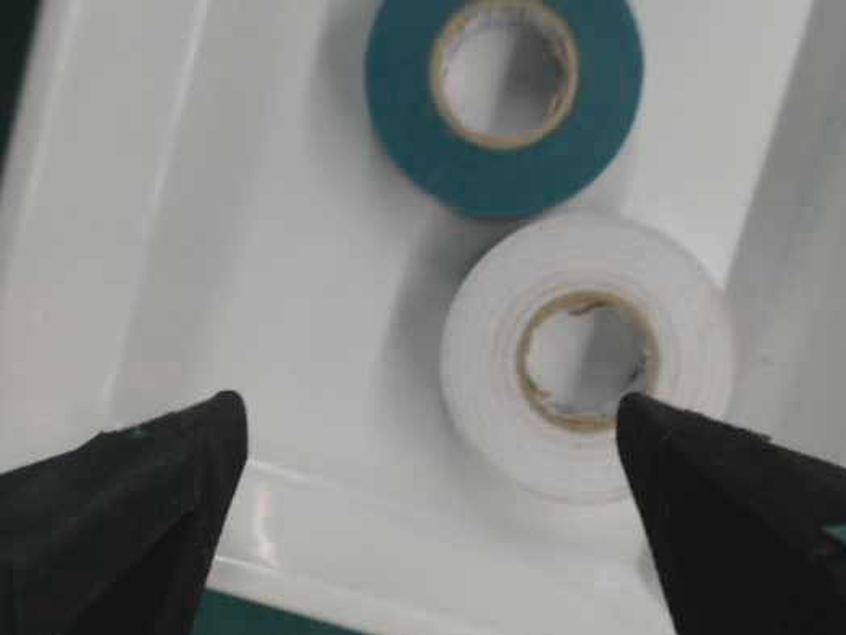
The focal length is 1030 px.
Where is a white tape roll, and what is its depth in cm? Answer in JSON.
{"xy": [588, 307], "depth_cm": 27.8}
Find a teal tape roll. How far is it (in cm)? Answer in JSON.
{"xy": [483, 178], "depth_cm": 26.6}
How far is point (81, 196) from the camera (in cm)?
26.8
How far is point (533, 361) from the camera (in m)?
0.290
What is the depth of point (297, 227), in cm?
28.9
